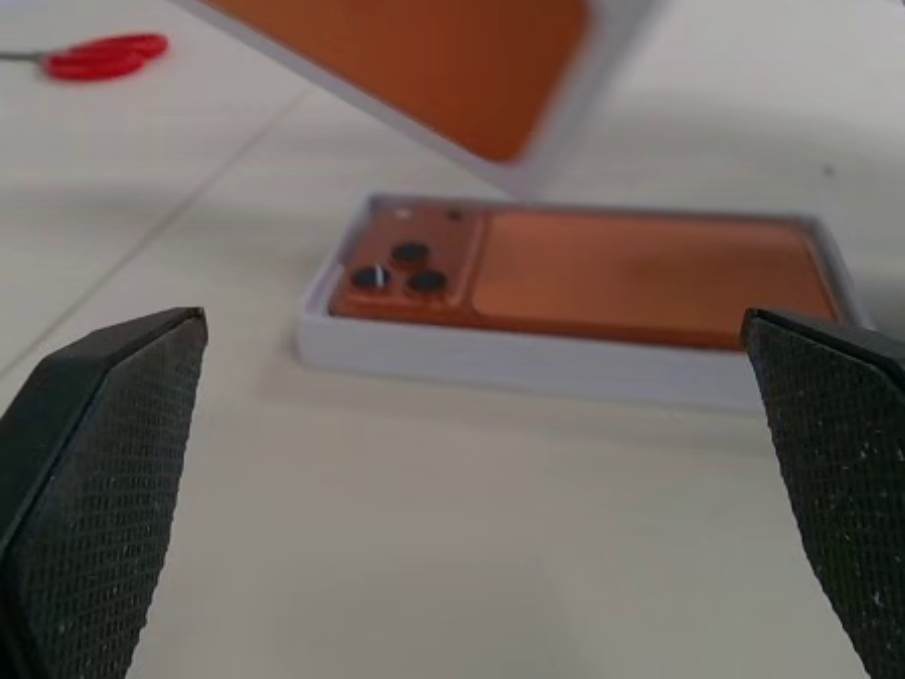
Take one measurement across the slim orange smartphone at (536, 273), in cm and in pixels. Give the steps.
True span: about 15.9 cm
Edge pixels: (346, 263), (832, 289)
Span in pixels = sqrt((832 - 346)^2 + (289 - 263)^2) = 487 px
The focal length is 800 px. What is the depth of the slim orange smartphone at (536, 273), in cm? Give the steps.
Distance = focal length * true span / span in pixels = 800 * 15.9 / 487 = 26.1 cm
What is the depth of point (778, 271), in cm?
26.5
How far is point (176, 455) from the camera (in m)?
0.092
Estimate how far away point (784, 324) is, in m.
0.093
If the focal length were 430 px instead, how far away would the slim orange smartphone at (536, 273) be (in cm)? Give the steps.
Distance = focal length * true span / span in pixels = 430 * 15.9 / 487 = 14.0 cm
